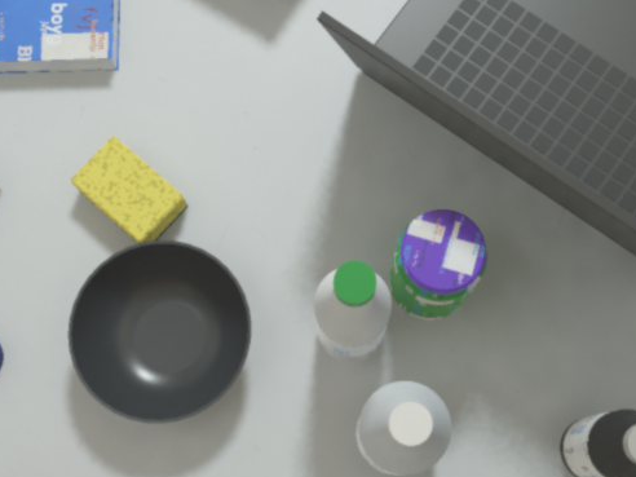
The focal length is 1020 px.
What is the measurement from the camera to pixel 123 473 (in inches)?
35.40

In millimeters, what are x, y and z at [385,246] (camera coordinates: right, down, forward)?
(63, 7, 941)

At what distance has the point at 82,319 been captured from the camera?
0.889 metres

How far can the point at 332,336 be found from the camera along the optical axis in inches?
30.89

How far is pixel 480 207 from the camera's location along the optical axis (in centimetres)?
94.8

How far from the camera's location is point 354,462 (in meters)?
0.898

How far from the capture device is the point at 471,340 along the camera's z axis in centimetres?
92.0

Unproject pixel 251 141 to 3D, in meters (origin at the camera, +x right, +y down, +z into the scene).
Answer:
(-0.063, -0.092, 0.967)

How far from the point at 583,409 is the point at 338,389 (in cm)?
21.8

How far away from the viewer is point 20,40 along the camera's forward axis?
96.3cm

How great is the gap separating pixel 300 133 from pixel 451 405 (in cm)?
28.8

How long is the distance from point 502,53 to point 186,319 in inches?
15.26

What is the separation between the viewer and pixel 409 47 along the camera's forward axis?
3.191 ft

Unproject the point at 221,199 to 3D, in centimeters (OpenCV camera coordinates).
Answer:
(-9.0, -3.6, 95.4)

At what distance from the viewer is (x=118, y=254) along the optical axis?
88.8cm
